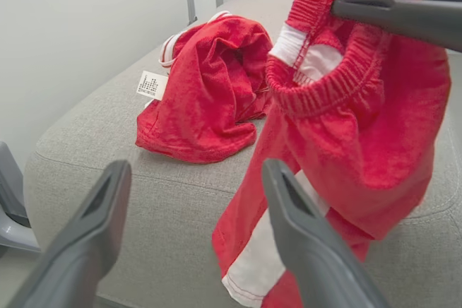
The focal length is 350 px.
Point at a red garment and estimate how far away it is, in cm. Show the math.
Pixel: (195, 128)
Edges: (186, 160), (234, 16)
Size in pixels = √((234 - 186)² + (160 - 16)²) = 152 px
Physical size ≈ 15.2 cm
Depth = focal length × physical size / size in pixels = 350 × 15.2 / 152 = 35.0 cm
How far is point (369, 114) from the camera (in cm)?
17.4
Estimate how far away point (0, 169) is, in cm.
69.4
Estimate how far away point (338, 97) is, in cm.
16.7
